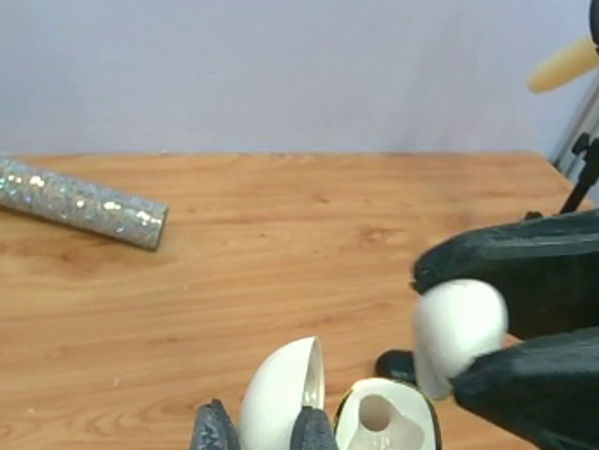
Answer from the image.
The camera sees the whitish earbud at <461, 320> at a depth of 0.12 meters.
